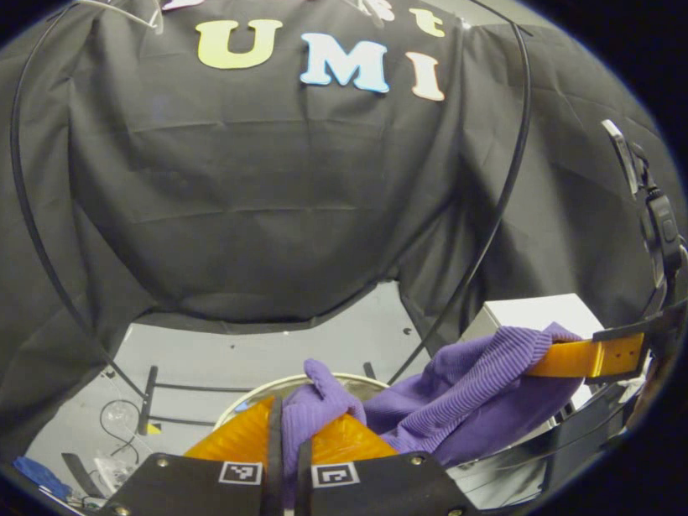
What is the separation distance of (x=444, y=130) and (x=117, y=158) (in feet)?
4.301

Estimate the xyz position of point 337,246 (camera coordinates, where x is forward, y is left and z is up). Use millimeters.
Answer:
(1111, 25, 55)

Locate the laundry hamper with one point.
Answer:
(287, 384)

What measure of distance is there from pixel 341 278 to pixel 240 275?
458 mm

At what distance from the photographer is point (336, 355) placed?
1066mm

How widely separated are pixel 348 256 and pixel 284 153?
56.0 cm

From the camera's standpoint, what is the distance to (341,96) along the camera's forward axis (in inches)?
31.68

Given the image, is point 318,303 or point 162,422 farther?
point 318,303

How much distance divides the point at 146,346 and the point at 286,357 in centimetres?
65.6

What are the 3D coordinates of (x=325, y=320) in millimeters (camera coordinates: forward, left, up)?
(1235, 82, -332)

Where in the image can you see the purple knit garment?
(463,393)

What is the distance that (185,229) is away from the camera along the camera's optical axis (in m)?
0.827

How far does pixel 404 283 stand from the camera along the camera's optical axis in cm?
137.0

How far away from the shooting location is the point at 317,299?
1.248 metres

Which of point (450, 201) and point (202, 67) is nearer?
point (202, 67)

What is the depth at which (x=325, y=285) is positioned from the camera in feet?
3.986

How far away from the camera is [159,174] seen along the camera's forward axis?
693 millimetres

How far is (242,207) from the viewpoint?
874 millimetres
